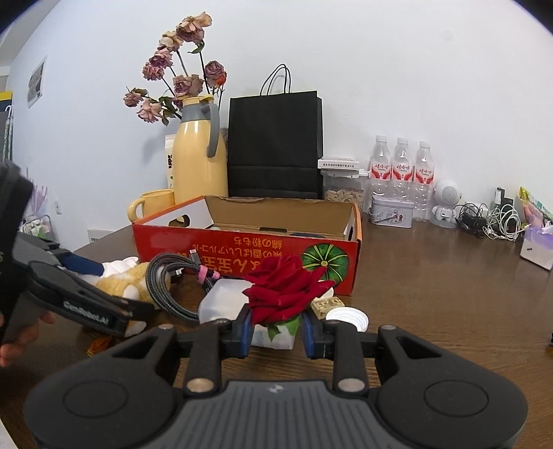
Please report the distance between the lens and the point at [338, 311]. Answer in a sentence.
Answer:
Relative to the camera, the point at [338, 311] sits at a depth of 0.240 m.
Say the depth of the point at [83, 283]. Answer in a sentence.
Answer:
The point at [83, 283] sits 0.158 m from the camera.
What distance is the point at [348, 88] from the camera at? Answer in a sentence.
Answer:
The camera sees the point at [348, 88] at a depth of 0.606 m.
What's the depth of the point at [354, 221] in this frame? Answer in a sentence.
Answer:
The distance between the lens and the point at [354, 221] is 0.382 m.
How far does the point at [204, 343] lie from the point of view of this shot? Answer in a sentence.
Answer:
The point at [204, 343] sits 0.078 m from the camera.
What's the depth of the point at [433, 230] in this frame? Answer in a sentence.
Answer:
Relative to the camera, the point at [433, 230] sits at a depth of 0.562 m.
